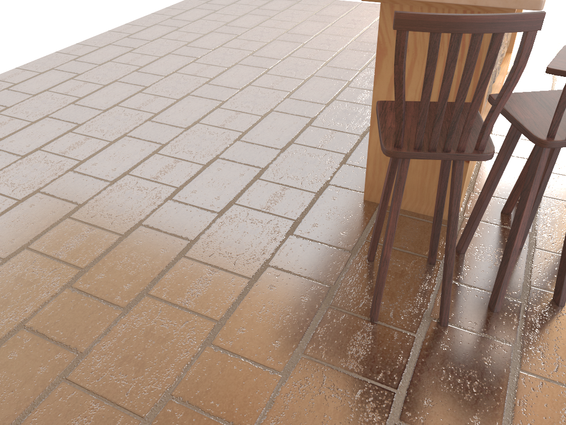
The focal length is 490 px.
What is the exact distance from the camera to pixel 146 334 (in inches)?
84.9

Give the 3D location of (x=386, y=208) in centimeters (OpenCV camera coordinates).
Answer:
(47, -2, 223)

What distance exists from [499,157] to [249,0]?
564 centimetres

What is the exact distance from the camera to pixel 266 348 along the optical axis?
2.08 metres

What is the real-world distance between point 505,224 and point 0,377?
2.55 metres

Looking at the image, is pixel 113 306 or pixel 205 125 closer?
pixel 113 306

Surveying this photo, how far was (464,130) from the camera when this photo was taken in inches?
63.6

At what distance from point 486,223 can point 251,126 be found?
186cm

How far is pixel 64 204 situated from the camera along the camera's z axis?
9.77 feet

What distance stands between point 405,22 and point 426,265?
139 centimetres

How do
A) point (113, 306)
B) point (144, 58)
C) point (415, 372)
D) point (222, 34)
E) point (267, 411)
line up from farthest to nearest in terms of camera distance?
point (222, 34) > point (144, 58) > point (113, 306) > point (415, 372) > point (267, 411)

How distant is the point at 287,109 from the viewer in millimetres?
3975

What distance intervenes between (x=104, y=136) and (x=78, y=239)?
1.23 meters

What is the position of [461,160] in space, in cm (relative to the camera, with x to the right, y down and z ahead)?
(64, -19, 177)

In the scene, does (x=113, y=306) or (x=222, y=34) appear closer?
(x=113, y=306)

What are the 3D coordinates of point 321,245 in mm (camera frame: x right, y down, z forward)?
(207, 175, 2605)

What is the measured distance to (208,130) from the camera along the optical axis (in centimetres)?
371

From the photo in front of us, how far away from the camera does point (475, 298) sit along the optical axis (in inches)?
89.5

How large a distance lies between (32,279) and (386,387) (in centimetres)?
178

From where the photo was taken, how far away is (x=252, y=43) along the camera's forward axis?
535cm

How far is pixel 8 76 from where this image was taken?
15.6ft

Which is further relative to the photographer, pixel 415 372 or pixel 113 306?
pixel 113 306

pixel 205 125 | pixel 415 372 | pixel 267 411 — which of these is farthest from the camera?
pixel 205 125
